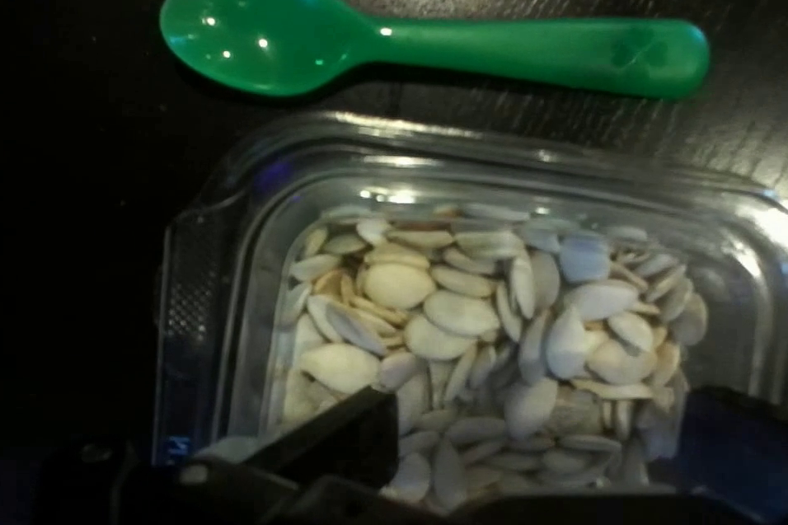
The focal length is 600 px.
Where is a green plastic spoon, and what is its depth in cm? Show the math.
Position in the image: (440, 44)
Edge pixels: (164, 40), (708, 42)
Size in the image = sqrt((708 - 164)^2 + (42 - 40)^2) = 544 px
Actual size: about 16.1 cm
Depth = focal length * actual size / size in the image = 600 * 16.1 / 544 = 17.8 cm
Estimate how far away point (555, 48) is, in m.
0.18
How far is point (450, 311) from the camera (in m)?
0.17
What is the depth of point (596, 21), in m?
0.18
